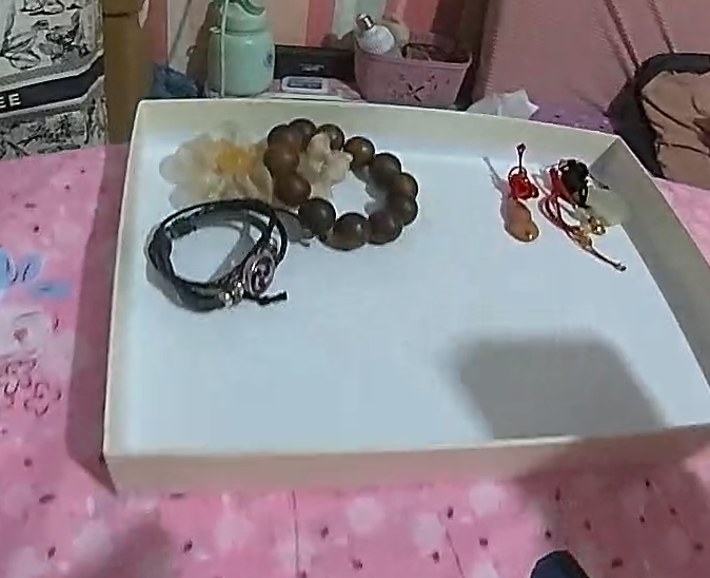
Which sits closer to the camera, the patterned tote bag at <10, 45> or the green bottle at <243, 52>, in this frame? The patterned tote bag.
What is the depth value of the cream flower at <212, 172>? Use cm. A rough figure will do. Approximately 35 cm.
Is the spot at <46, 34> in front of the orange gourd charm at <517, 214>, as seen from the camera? No.
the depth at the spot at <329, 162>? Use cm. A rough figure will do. Approximately 36 cm.
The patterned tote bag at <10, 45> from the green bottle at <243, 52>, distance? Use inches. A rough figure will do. Approximately 19 in.
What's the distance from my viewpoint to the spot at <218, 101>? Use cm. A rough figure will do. Approximately 37 cm.
